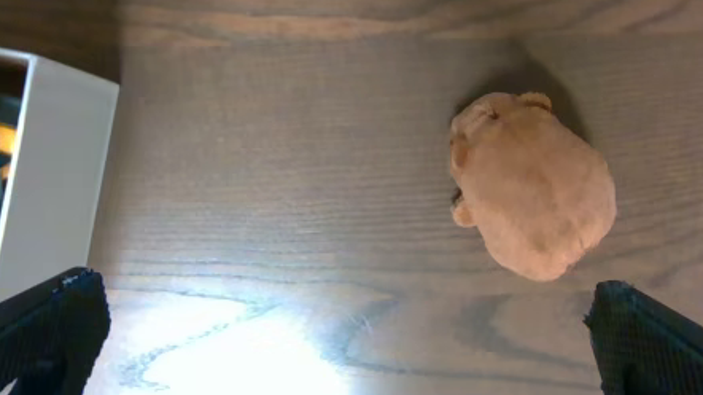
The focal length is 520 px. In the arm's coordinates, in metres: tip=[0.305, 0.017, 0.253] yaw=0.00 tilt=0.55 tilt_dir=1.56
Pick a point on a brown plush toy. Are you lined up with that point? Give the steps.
Brown plush toy: at (530, 174)
Where the gripper would land: (342, 222)
Gap right in the picture: about 0.102 m
Gap up in the picture: about 0.031 m
Picture right, in the arm's axes = (cos(yaw), sin(yaw)) = (cos(0.00), sin(0.00)) = (1.000, 0.000)
Picture up, in the arm's axes = (-sin(yaw), cos(yaw)) = (0.000, 1.000)
Move = gap right * picture right + gap up * picture up = 0.102 * (1.000, 0.000) + 0.031 * (0.000, 1.000) = (0.102, 0.031) m
Goal = tip + move = (0.305, 0.017) + (0.102, 0.031) = (0.407, 0.048) m
Distance to move = sqrt(0.102^2 + 0.031^2) = 0.107 m
Lined up (within 0.02 m)? 0.107 >= 0.02, so no
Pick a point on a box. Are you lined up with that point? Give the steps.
Box: at (67, 110)
Where the gripper would land: (342, 222)
Gap right in the picture: about -0.163 m
Gap up in the picture: about 0.067 m
Picture right, in the arm's axes = (cos(yaw), sin(yaw)) = (cos(0.00), sin(0.00)) = (1.000, 0.000)
Picture up, in the arm's axes = (-sin(yaw), cos(yaw)) = (0.000, 1.000)
Move = gap right * picture right + gap up * picture up = -0.163 * (1.000, 0.000) + 0.067 * (0.000, 1.000) = (-0.163, 0.067) m
Goal = tip + move = (0.305, 0.017) + (-0.163, 0.067) = (0.142, 0.084) m
Distance to move = sqrt((-0.163)^2 + 0.067^2) = 0.176 m
Lined up (within 0.02 m)? 0.176 >= 0.02, so no
